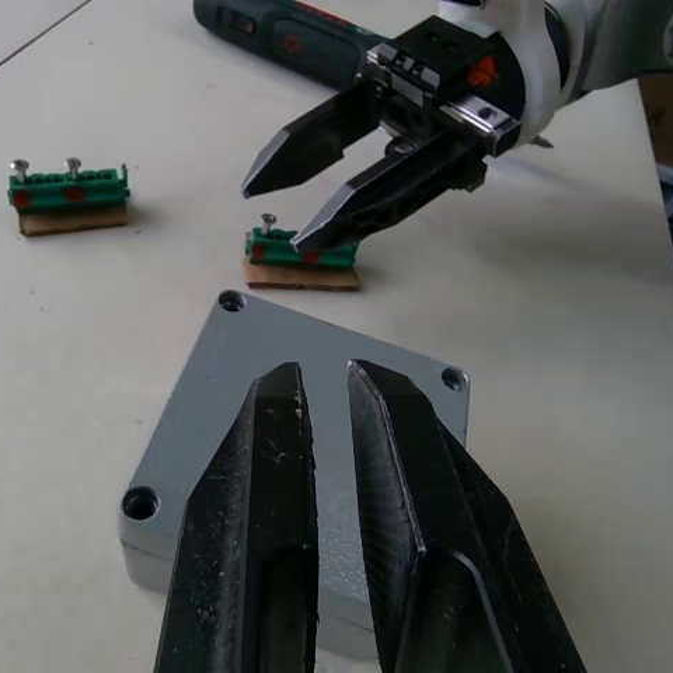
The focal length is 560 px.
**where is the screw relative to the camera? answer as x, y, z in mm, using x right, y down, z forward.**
(-103, -69, 220)

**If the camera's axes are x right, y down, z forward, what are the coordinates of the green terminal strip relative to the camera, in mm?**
(-95, -59, 228)

